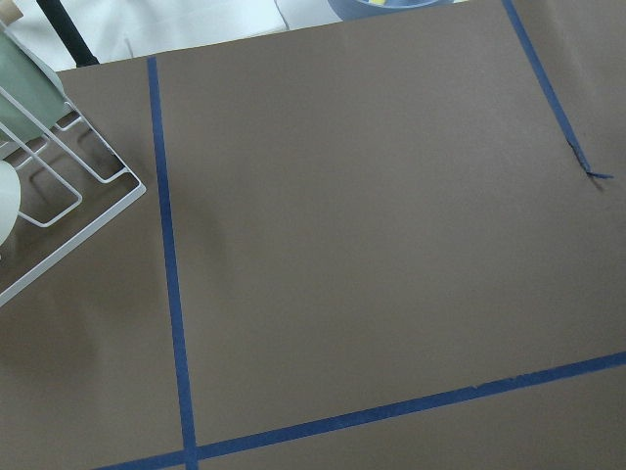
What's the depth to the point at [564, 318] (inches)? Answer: Approximately 15.3in.
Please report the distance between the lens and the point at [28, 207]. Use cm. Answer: Approximately 42.7cm.
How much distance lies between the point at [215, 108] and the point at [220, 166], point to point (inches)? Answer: Approximately 2.7in.
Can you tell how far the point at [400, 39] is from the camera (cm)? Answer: Approximately 49.1cm.
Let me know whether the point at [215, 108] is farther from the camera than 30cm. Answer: Yes.
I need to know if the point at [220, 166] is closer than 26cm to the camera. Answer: No.
